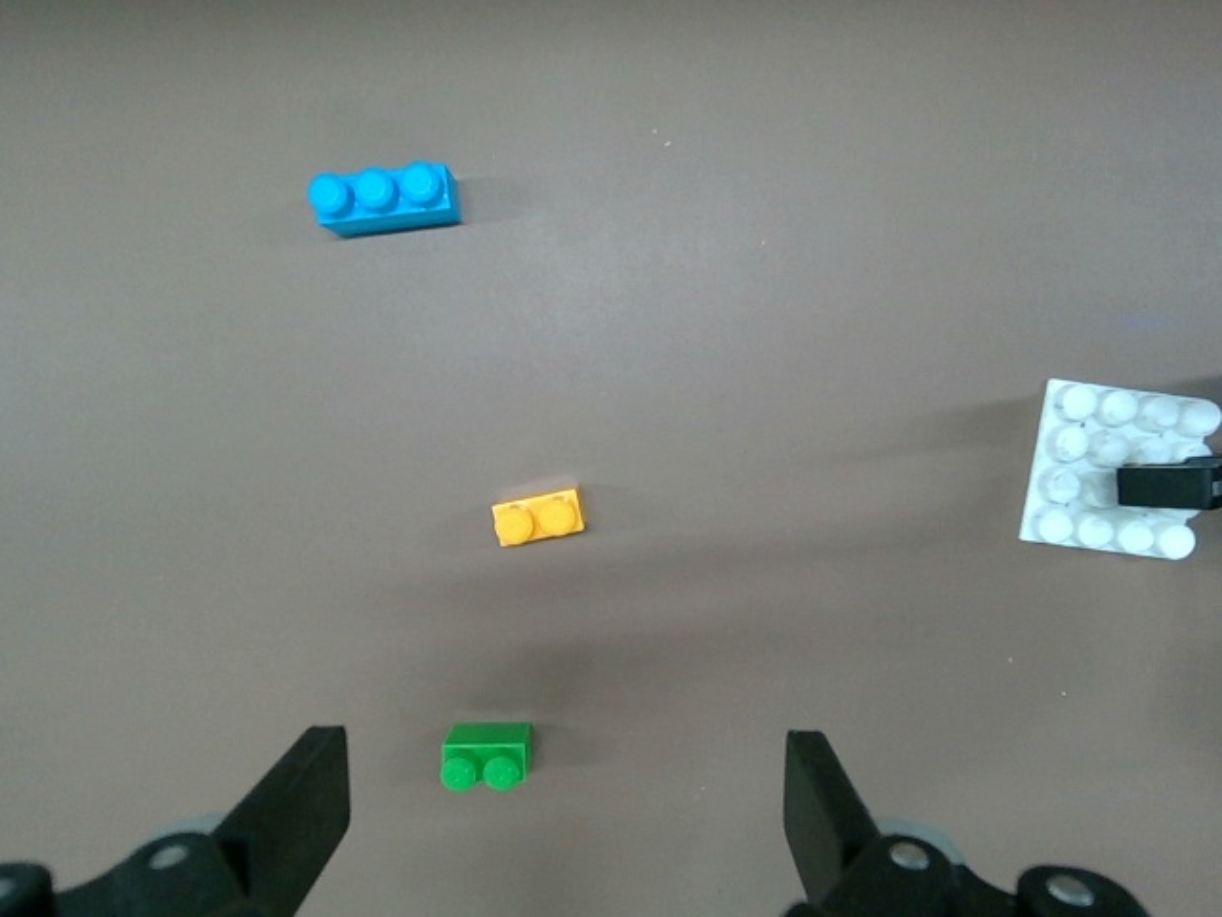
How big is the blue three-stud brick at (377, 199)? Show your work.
Real size ≈ 9.8 cm
Edge pixels: (313, 207), (457, 190)
Apparent size = √((457 − 313)² + (207 − 190)²) = 145 px
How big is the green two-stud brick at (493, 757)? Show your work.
Real size ≈ 6.6 cm
Edge pixels: (442, 757), (529, 757)
Apparent size = 529 − 442 = 87 px
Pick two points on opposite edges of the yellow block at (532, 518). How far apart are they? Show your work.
Real size ≈ 6.2 cm
Edge pixels: (494, 527), (579, 509)
Apparent size = √((579 − 494)² + (527 − 509)²) = 87 px
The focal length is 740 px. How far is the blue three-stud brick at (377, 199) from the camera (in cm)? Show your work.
Distance = focal length × real size ÷ apparent size = 740 × 9.8 ÷ 145 = 50.0 cm
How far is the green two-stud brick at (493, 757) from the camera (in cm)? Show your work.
Distance = focal length × real size ÷ apparent size = 740 × 6.6 ÷ 87 = 56.1 cm
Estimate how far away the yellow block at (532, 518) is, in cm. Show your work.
Distance = focal length × real size ÷ apparent size = 740 × 6.2 ÷ 87 = 52.7 cm
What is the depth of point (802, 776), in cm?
13.4
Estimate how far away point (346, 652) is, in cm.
59.0
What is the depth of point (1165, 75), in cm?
54.1
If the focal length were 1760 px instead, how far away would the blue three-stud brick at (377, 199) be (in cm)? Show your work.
Distance = focal length × real size ÷ apparent size = 1760 × 9.8 ÷ 145 = 119.0 cm
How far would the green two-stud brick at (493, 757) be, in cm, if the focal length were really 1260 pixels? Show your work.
Distance = focal length × real size ÷ apparent size = 1260 × 6.6 ÷ 87 = 95.6 cm
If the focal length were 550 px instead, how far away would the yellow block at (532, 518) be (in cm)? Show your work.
Distance = focal length × real size ÷ apparent size = 550 × 6.2 ÷ 87 = 39.2 cm
